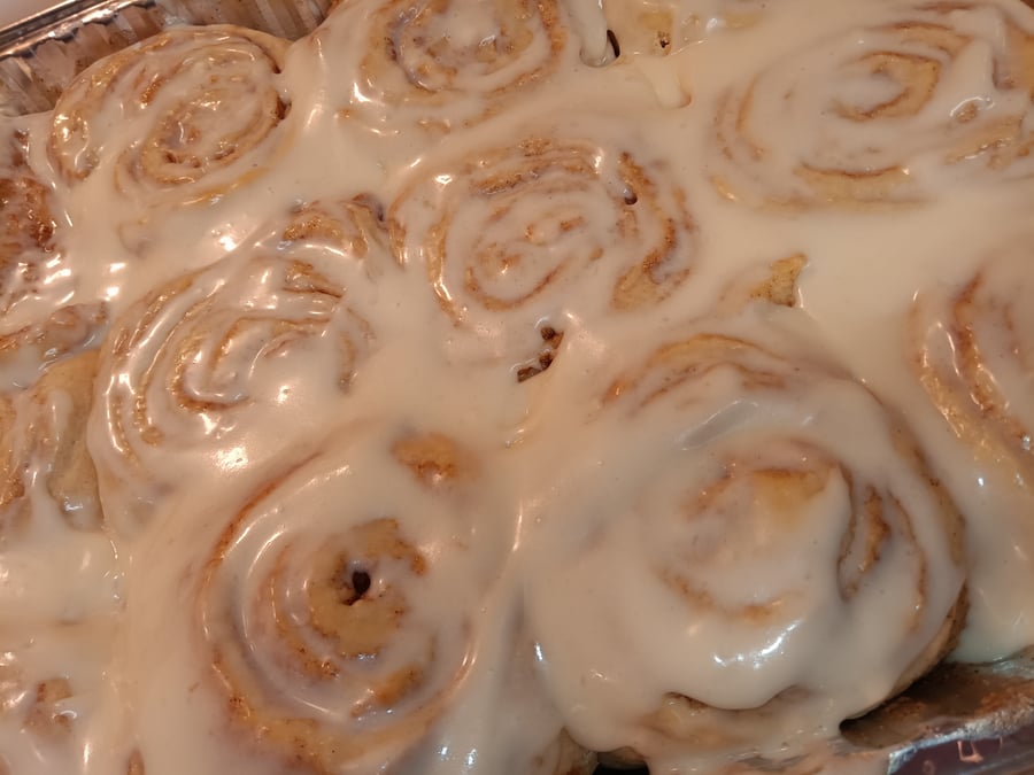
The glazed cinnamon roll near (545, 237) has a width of 73 millimeters.
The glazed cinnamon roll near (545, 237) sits 352 millimeters from the camera.
